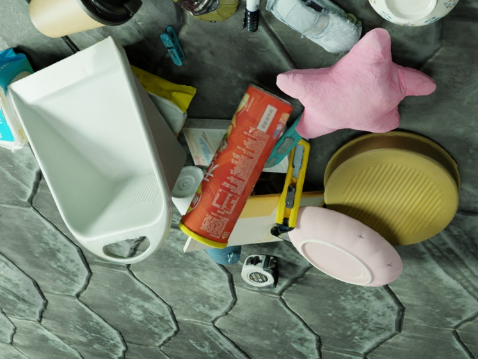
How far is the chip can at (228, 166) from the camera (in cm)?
78.5
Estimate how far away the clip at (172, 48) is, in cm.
78.7
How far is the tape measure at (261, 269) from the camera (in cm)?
109.2
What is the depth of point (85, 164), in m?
0.719
